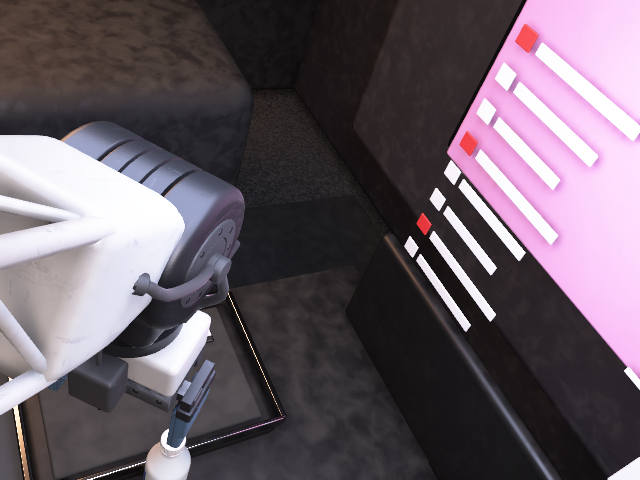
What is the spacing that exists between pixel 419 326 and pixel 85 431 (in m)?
0.563

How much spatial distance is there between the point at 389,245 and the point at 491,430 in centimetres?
35.4

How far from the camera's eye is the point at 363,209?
2215mm

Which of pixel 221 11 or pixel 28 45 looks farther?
pixel 221 11

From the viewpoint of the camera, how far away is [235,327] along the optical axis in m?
1.149

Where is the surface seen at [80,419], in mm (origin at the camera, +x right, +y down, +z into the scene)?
(-373, 280, 928)

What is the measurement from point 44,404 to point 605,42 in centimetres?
91.4

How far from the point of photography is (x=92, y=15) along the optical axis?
4.351ft

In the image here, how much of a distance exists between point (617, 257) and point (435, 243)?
29.1 centimetres

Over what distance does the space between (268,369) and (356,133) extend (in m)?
0.813

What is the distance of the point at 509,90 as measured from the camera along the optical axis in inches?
29.03

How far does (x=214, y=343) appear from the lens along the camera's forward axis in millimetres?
1089

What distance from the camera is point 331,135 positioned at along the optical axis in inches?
95.34

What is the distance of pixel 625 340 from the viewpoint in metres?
0.648

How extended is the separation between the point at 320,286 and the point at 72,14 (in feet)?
2.647

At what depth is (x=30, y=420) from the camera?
920mm

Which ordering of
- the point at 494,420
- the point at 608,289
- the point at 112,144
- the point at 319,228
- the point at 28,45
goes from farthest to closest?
the point at 319,228
the point at 28,45
the point at 494,420
the point at 608,289
the point at 112,144

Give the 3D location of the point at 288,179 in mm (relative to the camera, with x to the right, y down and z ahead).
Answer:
(-118, -226, 2231)

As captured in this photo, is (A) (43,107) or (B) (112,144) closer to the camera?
(B) (112,144)

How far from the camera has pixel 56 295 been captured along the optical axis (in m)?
0.225

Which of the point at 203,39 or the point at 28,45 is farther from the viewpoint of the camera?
the point at 203,39

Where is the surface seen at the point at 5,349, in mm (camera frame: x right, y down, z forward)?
(-124, 43, 234)

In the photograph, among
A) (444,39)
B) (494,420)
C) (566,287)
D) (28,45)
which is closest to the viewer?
(566,287)
